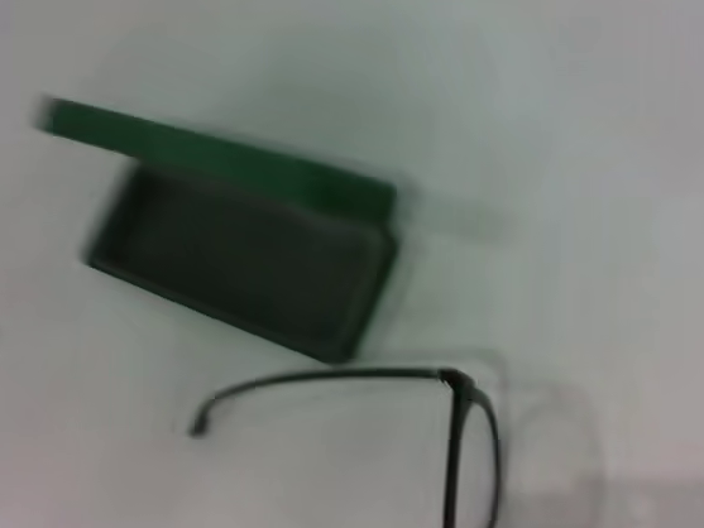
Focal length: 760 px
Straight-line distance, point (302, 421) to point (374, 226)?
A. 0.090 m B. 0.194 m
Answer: A
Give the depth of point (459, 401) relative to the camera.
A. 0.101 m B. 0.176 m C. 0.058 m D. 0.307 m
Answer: D
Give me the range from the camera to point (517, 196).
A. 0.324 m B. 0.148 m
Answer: A
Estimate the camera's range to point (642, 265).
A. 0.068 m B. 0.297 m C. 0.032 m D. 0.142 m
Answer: B
